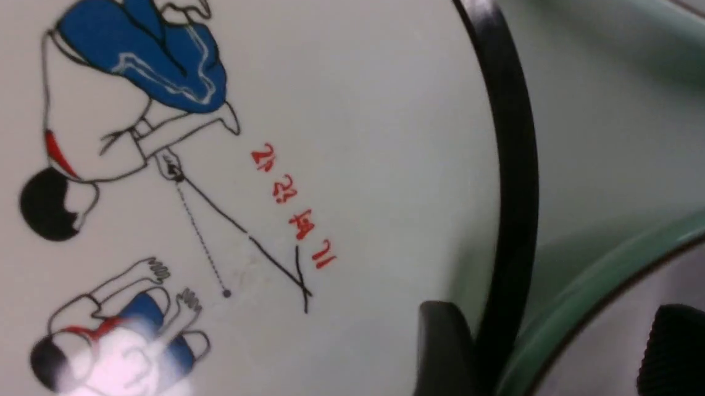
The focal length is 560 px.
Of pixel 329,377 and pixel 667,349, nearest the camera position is pixel 667,349.
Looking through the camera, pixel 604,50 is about 13 centimetres away.
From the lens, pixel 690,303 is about 14 centimetres away.
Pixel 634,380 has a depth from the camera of 14 centimetres.
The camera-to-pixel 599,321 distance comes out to 14 centimetres.
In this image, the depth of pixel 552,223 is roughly 14 centimetres.
